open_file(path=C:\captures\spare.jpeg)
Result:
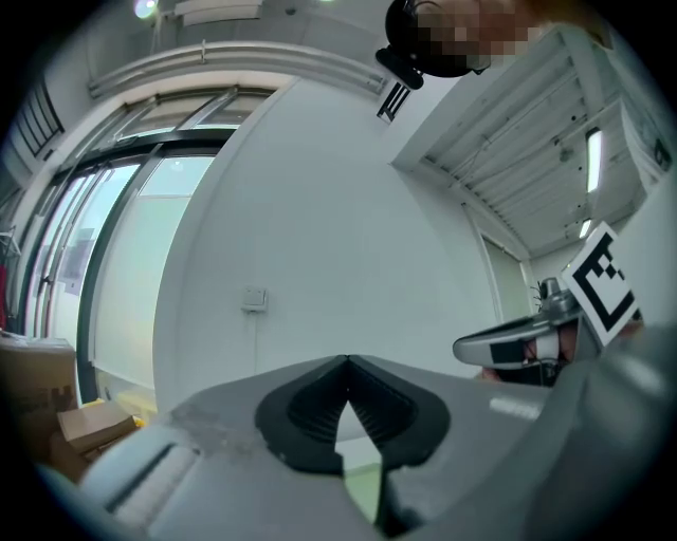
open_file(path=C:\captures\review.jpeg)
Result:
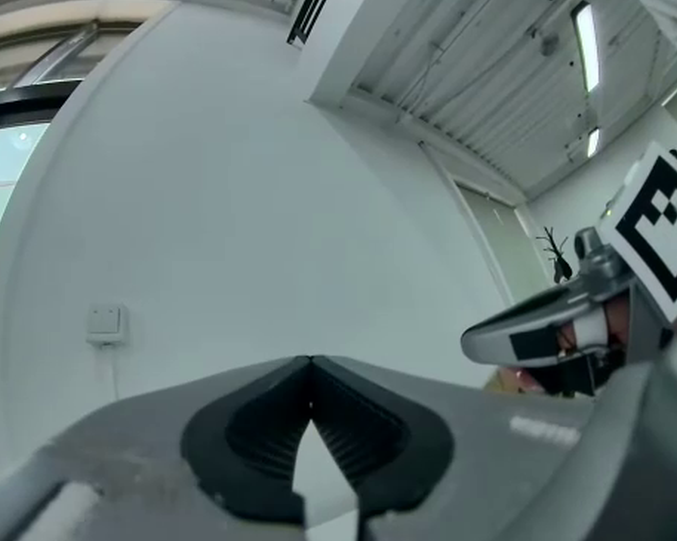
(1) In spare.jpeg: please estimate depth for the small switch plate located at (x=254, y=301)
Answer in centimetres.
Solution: 49.3
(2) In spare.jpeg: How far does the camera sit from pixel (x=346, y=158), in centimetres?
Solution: 96.2
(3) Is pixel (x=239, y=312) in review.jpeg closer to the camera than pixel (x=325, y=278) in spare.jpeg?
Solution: Yes.
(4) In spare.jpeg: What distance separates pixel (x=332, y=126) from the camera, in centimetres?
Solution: 108.5
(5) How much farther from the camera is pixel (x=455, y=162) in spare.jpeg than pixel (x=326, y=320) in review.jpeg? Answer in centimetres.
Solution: 64.2
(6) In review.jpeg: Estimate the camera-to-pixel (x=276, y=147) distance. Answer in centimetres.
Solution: 79.1
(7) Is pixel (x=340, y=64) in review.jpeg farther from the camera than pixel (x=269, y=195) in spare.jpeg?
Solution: Yes.
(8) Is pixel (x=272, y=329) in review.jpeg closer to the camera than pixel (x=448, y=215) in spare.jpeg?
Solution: Yes.
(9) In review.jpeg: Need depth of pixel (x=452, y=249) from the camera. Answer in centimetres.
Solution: 121.5
